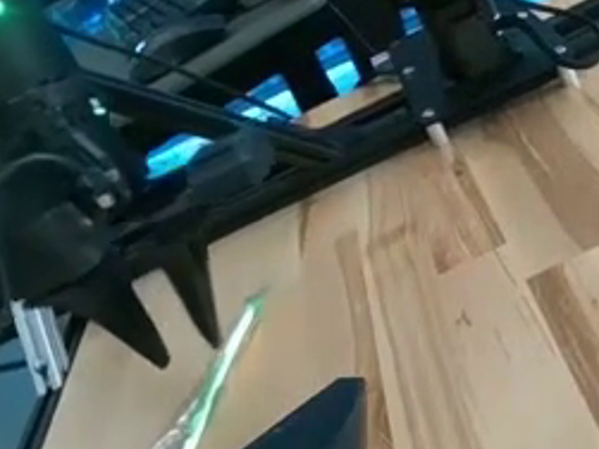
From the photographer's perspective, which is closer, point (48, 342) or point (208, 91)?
point (48, 342)

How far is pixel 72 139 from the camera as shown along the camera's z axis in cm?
38.1

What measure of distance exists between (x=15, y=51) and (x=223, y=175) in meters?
0.105

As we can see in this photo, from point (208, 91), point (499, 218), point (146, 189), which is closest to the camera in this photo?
point (146, 189)

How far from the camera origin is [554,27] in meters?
0.594

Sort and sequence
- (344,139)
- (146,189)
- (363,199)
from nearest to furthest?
1. (146,189)
2. (363,199)
3. (344,139)

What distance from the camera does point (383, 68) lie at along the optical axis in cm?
74.2

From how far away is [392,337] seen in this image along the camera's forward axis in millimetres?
414

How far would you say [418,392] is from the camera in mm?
367

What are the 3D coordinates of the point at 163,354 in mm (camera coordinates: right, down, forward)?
(-74, 74, 450)

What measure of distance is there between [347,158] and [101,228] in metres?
0.280

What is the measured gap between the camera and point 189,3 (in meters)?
0.994

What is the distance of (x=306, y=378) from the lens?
1.389ft

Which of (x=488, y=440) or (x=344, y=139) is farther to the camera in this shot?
(x=344, y=139)

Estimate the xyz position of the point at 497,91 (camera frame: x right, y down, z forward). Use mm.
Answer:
(149, -100, 570)

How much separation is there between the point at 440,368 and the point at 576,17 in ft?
1.164

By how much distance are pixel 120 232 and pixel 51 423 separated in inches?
7.40

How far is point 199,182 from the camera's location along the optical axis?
1.220 feet

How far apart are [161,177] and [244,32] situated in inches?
21.24

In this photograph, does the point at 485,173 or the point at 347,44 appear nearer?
the point at 485,173

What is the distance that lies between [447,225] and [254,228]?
0.188 metres

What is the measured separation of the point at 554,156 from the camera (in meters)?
0.483

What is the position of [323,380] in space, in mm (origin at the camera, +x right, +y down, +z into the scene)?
(14, 84, 414)
